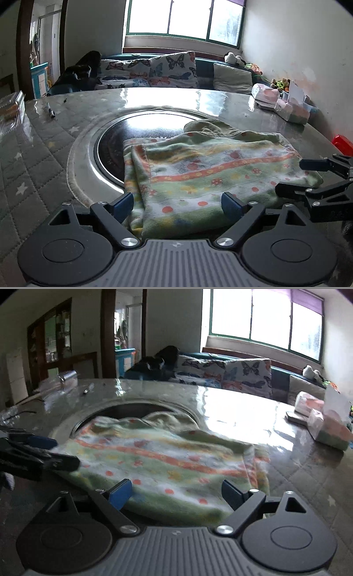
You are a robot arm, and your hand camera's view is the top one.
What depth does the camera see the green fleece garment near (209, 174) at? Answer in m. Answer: Maybe 0.199 m.
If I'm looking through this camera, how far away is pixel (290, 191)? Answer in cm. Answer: Maybe 15.3 cm.
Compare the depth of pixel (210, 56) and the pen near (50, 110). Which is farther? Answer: I think pixel (210, 56).
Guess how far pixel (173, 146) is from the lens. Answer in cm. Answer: I'd estimate 23.7 cm.
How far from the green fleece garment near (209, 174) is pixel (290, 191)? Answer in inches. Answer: They're about 4.1 in apart.
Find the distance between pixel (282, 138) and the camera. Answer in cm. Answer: 30.1 cm from the camera.
